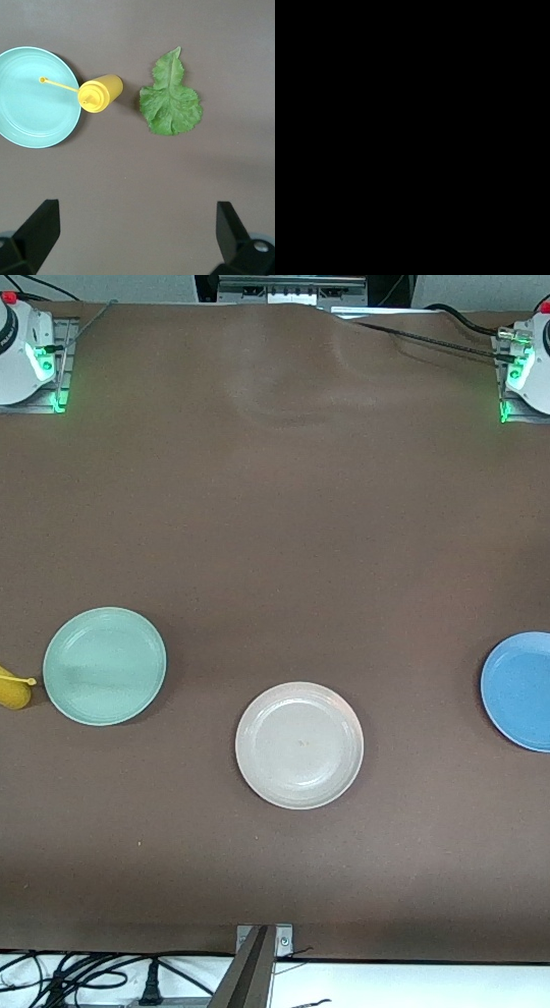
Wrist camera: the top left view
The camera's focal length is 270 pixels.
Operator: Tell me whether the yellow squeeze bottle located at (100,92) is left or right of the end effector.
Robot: left
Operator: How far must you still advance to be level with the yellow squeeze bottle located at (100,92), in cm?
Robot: 22.9 cm
